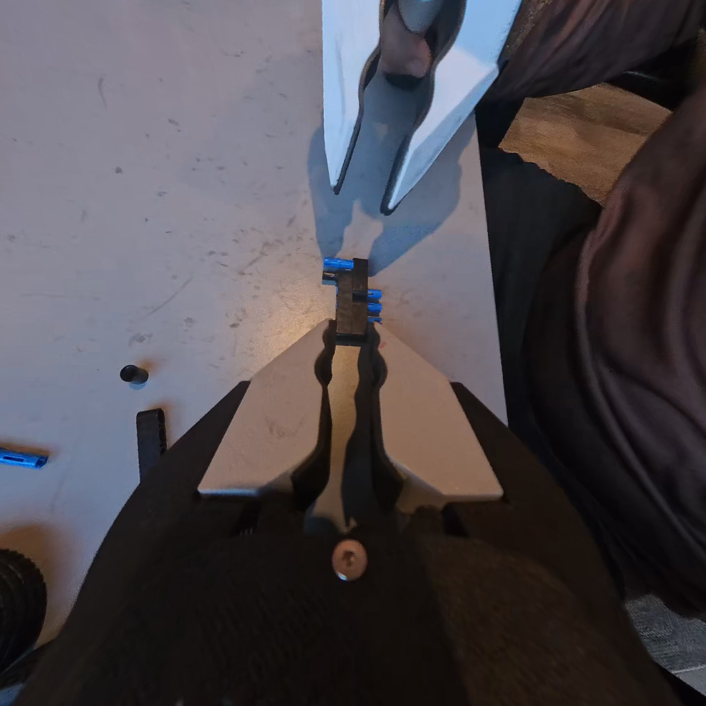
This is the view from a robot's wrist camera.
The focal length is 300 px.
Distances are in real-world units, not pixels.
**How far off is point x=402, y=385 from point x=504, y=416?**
Approximately 9.7 centimetres

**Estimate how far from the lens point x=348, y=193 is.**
Approximately 17.8 centimetres

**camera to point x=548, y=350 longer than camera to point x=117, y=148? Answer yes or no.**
Yes

